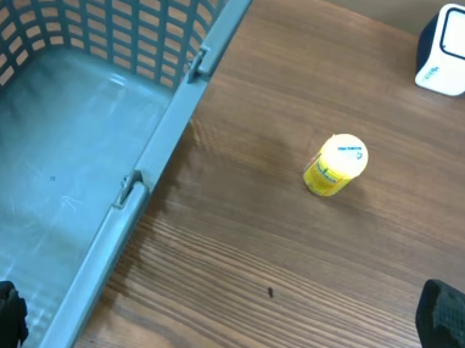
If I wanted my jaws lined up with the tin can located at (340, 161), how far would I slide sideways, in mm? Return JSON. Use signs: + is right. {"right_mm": 145}
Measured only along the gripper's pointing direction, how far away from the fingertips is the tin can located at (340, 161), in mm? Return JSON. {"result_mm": 364}
